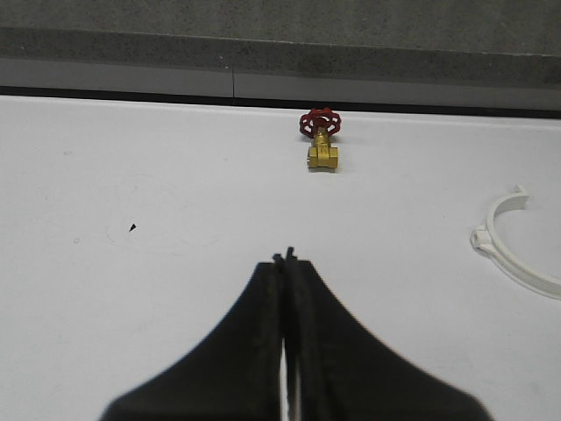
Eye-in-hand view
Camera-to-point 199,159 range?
20.2 inches
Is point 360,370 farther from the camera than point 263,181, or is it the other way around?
Point 263,181
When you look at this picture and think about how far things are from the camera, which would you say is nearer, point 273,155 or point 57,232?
Point 57,232
